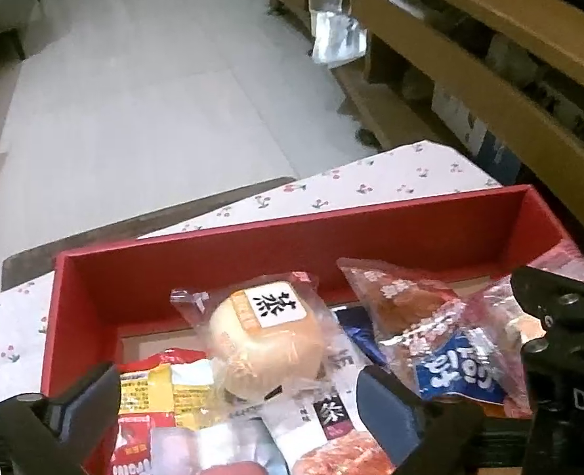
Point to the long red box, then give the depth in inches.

(178, 271), 10.5 inches

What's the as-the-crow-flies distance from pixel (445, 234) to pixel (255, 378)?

6.1 inches

